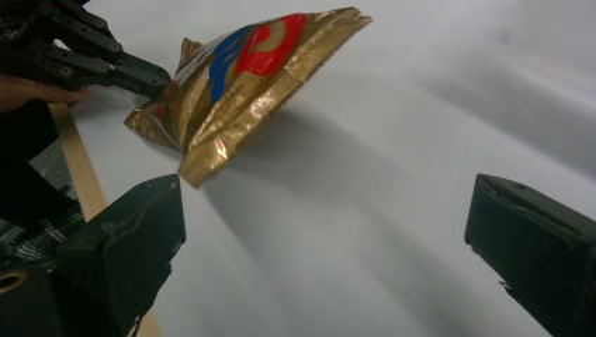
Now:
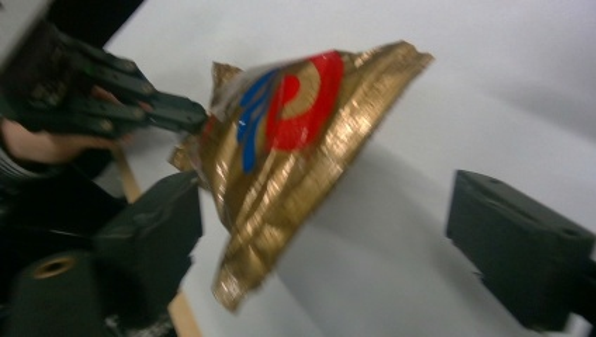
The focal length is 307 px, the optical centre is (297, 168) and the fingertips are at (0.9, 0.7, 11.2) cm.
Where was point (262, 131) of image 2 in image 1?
[232, 70]
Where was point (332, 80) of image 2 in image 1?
[296, 29]
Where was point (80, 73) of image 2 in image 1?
[47, 18]
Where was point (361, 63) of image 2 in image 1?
[320, 19]
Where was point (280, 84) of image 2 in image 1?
[254, 33]
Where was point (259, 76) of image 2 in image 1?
[234, 31]
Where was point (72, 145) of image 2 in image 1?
[19, 93]
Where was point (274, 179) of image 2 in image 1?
[240, 93]
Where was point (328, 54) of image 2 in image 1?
[294, 14]
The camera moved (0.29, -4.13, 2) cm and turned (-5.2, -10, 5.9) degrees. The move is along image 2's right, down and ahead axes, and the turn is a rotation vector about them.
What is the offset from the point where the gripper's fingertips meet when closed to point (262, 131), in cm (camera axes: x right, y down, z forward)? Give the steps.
In image 1: (232, 70)
Lens distortion: small
With the camera's turn undone = (232, 70) rotated by (5.2, 10, -5.9) degrees = (274, 46)
Disparity in y = 46 - 131 = -85 px
Pixels from centre = 46 - 168 = -122 px
Depth = (focal length × move down - pixels from centre × move ahead) / disparity = (307 × (-4.13) - (-122) × 2) / (-85) = (-1267.91 - (-244)) / (-85) = -1023.91 / (-85) = 12.0 cm
Right of the camera = (x - centre x) × depth / focal length = (262 - 297) × 12.0 / 307 = -1.4 cm
Down from the camera = (y - centre y) × depth / focal length = (131 - 168) × 12.0 / 307 = -1.4 cm
From the fingertips = (right, down, depth) - fingertips = (-1.4, -1.4, 12.0) - (0.9, 0.7, 11.2) = (-2.3, -2.1, 0.8) cm
Would the fingertips close on that exact spot? maybe
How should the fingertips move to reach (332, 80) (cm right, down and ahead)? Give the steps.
In image 1: (296, 29)
Lens distortion: small
With the camera's turn undone = (296, 29) rotated by (5.2, 10, -5.9) degrees = (335, -10)
Disparity in y = -10 - 80 = -90 px
Pixels from centre = -10 - 168 = -178 px
Depth = (focal length × move down - pixels from centre × move ahead) / disparity = (307 × (-4.13) - (-178) × 2) / (-90) = (-1267.91 - (-356)) / (-90) = -911.91 / (-90) = 10.1 cm
Right of the camera = (x - centre x) × depth / focal length = (332 - 297) × 10.1 / 307 = 1.2 cm
Down from the camera = (y - centre y) × depth / focal length = (80 - 168) × 10.1 / 307 = -2.9 cm
From the fingertips = (right, down, depth) - fingertips = (1.2, -2.9, 10.1) - (0.9, 0.7, 11.2) = (0.3, -3.6, -1.1) cm
Would the fingertips close on that exact spot? no
